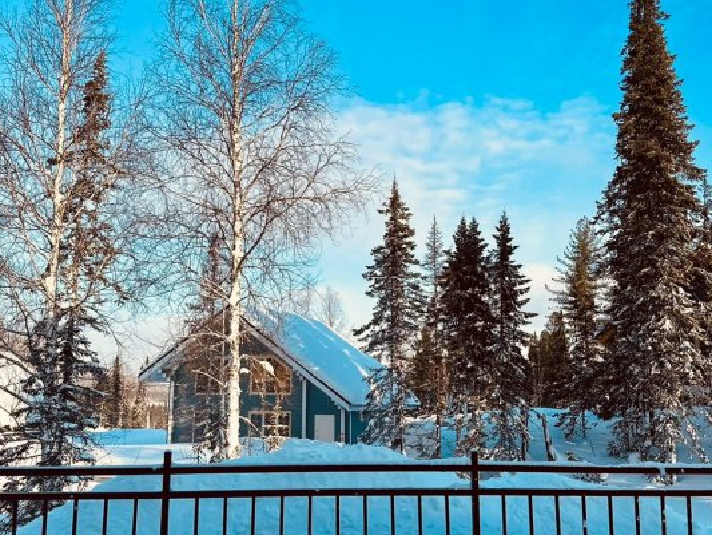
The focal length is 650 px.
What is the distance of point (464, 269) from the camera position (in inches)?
1051

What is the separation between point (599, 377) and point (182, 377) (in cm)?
1841

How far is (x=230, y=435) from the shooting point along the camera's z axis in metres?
13.1

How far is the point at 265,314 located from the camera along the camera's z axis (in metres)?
13.7

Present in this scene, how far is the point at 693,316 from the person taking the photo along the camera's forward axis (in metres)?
22.2

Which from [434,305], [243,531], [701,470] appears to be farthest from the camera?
[434,305]

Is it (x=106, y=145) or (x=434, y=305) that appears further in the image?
(x=434, y=305)

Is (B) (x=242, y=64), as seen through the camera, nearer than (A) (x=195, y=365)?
Yes

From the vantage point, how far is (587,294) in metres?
38.1

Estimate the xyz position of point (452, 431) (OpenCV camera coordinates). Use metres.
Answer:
(4.79, 8.15, 32.24)

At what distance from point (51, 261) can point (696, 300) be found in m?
23.1

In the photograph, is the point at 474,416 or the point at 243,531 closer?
the point at 243,531

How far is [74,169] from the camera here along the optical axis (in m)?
14.1

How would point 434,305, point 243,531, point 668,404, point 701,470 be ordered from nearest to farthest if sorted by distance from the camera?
point 701,470, point 243,531, point 668,404, point 434,305

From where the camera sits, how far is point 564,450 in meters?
28.4

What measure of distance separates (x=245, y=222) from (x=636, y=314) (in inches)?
568

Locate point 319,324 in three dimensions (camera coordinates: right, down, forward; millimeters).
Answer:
(-1885, 2979, 34117)

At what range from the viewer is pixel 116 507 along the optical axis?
8.52m

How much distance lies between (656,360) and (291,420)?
15694mm

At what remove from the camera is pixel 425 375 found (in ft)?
105

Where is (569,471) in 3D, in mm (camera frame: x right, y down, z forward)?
(1990, 1896, 6001)

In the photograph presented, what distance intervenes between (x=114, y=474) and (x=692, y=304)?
21.3 m

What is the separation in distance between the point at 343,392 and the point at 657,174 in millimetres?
15105
